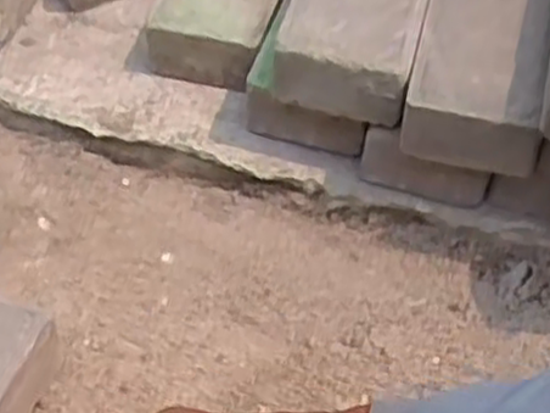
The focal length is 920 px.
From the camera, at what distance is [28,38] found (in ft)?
2.81

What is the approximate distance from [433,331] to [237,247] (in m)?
0.18

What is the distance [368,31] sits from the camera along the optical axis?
0.69 metres

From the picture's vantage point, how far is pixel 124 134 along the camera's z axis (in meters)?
0.80

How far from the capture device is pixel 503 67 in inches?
26.54

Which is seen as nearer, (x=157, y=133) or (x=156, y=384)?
(x=156, y=384)

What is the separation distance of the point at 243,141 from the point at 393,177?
131mm

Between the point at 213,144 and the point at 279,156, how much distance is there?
0.06 m

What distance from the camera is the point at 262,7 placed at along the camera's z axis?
784mm

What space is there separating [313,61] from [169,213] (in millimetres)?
204

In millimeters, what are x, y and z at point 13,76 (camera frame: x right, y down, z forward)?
(-233, -117, 832)

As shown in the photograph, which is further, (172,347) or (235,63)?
(235,63)

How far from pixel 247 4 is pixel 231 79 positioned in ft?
0.22

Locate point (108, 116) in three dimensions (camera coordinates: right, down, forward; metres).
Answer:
(-0.144, -0.079, 0.807)

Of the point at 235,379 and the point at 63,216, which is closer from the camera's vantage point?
the point at 235,379

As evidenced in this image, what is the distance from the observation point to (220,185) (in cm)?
80.1

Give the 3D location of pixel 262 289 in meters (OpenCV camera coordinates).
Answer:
(-0.010, 0.066, 0.741)

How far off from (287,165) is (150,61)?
15.8 centimetres

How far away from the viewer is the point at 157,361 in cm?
70.0

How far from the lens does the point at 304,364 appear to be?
2.279 ft

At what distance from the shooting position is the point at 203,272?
0.76 m
